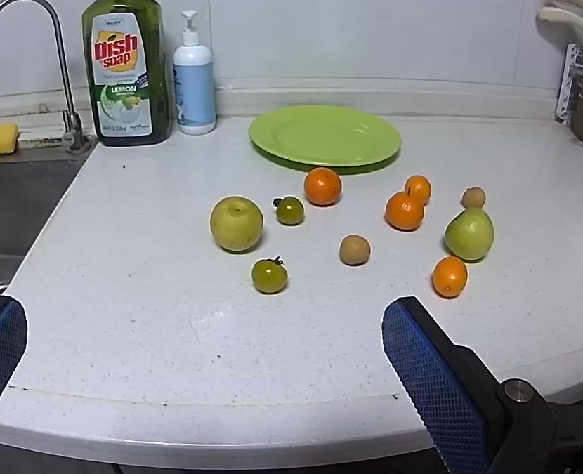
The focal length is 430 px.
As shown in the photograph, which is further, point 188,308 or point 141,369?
point 188,308

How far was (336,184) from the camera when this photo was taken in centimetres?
46.7

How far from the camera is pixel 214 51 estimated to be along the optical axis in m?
0.65

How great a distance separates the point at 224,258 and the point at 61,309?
0.507ft

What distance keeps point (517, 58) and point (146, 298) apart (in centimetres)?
79.0

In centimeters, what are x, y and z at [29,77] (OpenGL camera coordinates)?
(-45.2, 27.3, -61.2)

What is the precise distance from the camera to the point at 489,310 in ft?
1.15

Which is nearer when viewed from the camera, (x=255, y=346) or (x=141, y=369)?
(x=141, y=369)

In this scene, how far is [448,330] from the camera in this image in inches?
13.06

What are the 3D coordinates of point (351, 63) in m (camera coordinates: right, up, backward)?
(0.111, 0.289, -0.690)

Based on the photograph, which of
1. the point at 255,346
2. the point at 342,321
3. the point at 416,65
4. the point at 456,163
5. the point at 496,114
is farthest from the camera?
the point at 496,114

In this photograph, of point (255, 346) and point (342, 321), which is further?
point (342, 321)

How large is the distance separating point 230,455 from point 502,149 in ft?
2.01

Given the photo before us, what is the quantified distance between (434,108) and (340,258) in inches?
18.64

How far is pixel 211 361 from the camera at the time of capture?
29.8cm

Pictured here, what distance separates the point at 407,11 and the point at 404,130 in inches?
8.15

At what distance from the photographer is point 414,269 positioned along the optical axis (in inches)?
15.52

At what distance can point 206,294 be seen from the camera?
1.165 ft

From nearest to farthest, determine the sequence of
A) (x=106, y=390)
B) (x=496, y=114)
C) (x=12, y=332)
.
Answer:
1. (x=12, y=332)
2. (x=106, y=390)
3. (x=496, y=114)

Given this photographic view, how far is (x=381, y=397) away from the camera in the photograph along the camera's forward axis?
280 millimetres

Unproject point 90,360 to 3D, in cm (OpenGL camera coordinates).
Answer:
(-14.2, -9.5, -28.3)

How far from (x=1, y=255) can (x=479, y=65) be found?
971 mm

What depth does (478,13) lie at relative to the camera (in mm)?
661
